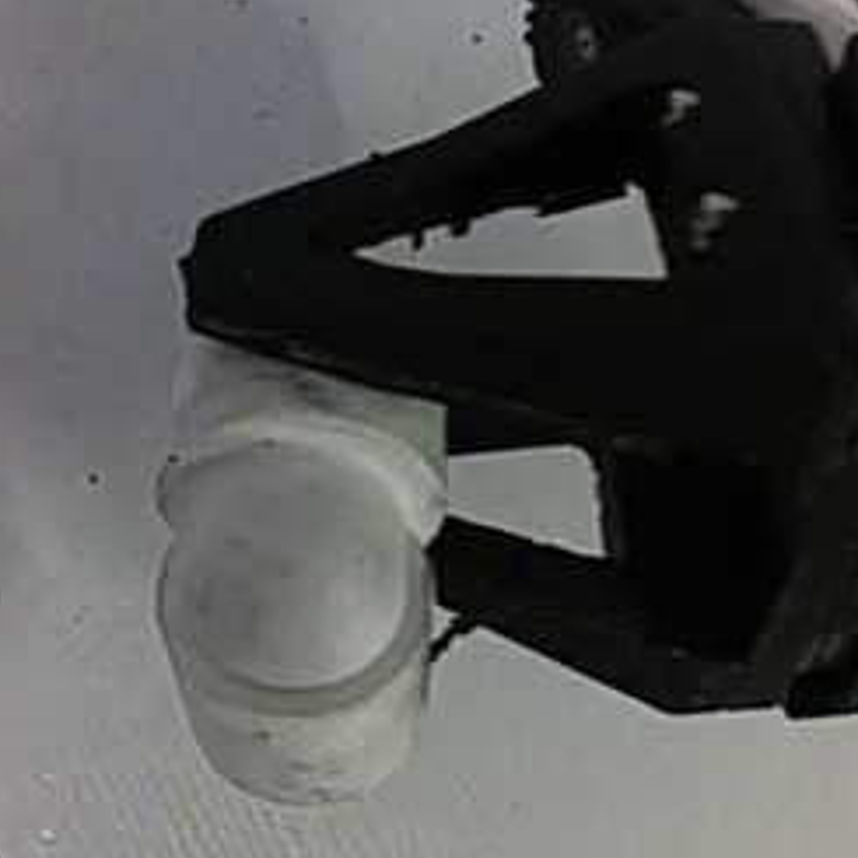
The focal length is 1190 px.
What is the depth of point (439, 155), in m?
0.155
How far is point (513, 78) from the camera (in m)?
0.367
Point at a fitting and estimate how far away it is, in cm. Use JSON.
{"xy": [299, 600], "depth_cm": 13.5}
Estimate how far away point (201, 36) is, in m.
0.283
